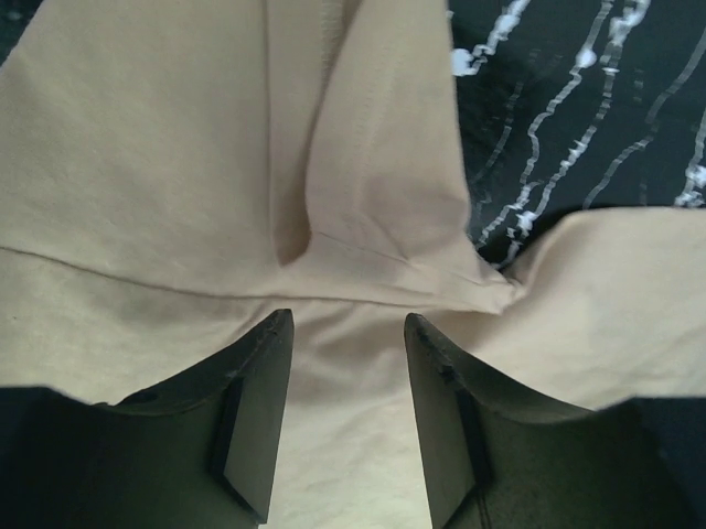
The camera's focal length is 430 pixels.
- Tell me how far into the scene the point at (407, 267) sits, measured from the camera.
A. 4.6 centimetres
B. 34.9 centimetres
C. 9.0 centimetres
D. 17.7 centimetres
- D
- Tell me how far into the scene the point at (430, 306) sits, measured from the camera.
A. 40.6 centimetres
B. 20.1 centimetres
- B
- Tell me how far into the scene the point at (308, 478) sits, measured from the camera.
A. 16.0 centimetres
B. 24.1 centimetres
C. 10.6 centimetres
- B
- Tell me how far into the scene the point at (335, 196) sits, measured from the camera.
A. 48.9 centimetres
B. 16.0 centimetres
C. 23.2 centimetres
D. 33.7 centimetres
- B
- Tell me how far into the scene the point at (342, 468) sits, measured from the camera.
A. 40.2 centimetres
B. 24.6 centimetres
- B
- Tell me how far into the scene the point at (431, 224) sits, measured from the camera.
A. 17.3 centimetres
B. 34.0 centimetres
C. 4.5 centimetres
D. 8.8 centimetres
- A
